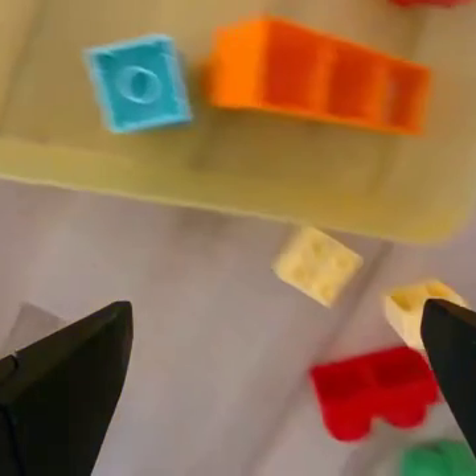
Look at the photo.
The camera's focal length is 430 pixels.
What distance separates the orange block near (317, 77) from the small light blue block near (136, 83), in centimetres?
7.4 cm

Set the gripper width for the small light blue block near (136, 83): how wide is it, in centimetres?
3.6 cm

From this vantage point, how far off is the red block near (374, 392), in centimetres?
22.4 cm

